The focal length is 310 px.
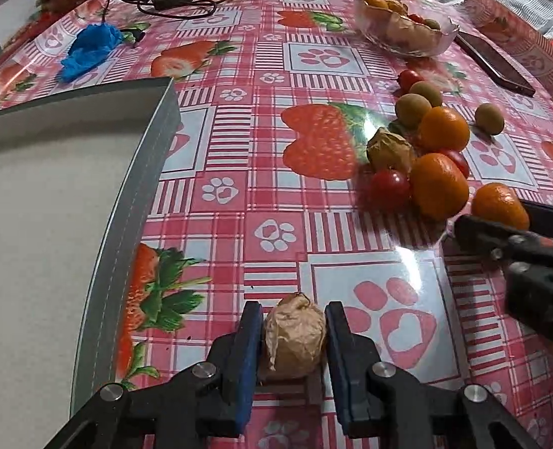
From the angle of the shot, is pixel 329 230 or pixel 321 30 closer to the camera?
pixel 329 230

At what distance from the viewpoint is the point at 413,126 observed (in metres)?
0.194

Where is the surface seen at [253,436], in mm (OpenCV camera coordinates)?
(-10, 80, 97)

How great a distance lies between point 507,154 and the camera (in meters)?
0.196

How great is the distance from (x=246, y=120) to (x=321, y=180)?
0.069 m

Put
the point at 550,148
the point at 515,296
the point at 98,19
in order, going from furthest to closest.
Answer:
the point at 98,19, the point at 550,148, the point at 515,296

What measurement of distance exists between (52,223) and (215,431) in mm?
152

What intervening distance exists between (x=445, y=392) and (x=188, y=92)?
242mm

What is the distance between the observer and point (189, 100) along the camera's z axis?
21.2 cm

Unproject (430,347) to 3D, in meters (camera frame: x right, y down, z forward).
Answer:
(0.068, 0.054, 0.116)

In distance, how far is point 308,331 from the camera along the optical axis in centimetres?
9.5

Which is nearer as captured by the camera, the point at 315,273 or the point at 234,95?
the point at 315,273

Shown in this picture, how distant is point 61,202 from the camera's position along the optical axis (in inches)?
6.06

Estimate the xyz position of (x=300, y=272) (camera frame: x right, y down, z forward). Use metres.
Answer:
(0.011, 0.022, 0.137)

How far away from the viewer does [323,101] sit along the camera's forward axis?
0.697 ft

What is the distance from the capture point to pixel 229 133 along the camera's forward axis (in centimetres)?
18.8

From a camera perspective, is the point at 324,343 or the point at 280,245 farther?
the point at 280,245

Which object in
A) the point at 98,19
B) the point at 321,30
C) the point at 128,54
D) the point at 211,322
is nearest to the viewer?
the point at 211,322

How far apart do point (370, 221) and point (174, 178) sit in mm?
109

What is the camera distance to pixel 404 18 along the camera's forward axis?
0.766ft

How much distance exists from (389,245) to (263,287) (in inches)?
2.58

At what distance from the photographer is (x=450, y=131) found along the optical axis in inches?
6.41

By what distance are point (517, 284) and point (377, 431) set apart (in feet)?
0.216
